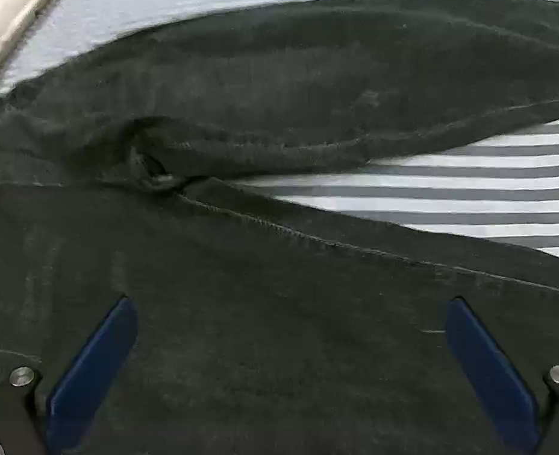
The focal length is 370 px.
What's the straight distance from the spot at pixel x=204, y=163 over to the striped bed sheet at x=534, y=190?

My estimate is 226 mm.

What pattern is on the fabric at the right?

It has gray and white stripes.

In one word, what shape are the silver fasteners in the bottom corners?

Round

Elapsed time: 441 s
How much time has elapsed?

441 seconds

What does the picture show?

A dark garment with visible seams lies over gray and white striped fabric, with two blue gripper fingers at the lower edges.

